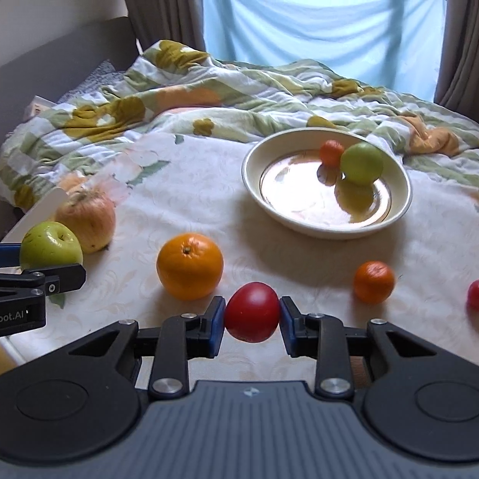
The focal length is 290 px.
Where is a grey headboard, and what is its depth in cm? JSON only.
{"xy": [58, 66], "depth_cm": 91.8}
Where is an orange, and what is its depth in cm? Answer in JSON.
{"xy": [189, 261], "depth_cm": 21.7}
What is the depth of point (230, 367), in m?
0.201
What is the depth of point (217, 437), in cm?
4.2
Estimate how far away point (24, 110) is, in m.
0.822
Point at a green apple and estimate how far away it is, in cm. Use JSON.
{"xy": [49, 244], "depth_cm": 15.3}
